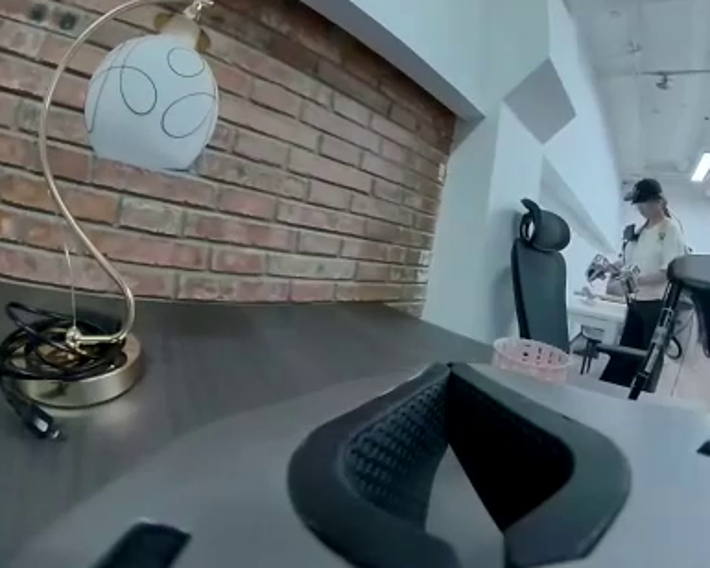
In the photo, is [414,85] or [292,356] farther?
[414,85]

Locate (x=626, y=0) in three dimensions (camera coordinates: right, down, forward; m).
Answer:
(1.049, -1.165, 0.395)

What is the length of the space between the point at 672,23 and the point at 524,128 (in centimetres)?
228.4

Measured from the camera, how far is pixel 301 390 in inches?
13.80

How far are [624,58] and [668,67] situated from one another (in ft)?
1.708

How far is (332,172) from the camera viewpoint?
667 mm

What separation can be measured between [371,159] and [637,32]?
279.8cm

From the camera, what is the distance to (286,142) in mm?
588

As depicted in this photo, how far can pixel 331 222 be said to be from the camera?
70.0cm

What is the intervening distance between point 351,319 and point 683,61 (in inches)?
140.06

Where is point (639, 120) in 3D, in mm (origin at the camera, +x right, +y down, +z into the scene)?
(3567, -2004, 1925)

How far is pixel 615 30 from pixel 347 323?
3037 millimetres

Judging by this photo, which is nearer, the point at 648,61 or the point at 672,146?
the point at 648,61

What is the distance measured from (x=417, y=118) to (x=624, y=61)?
9.151 feet

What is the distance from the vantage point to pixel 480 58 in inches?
26.00

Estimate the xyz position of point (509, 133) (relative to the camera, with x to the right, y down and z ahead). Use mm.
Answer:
(510, -509, 750)

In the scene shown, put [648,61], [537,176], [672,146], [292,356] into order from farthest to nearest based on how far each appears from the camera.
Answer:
[672,146] > [648,61] > [537,176] > [292,356]

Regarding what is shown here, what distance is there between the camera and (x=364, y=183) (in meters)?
0.723

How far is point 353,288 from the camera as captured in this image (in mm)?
786

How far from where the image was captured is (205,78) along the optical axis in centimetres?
21.8

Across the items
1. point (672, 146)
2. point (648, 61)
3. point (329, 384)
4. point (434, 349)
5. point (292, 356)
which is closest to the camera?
point (329, 384)

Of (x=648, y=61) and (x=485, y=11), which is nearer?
(x=485, y=11)

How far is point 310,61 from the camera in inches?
21.65
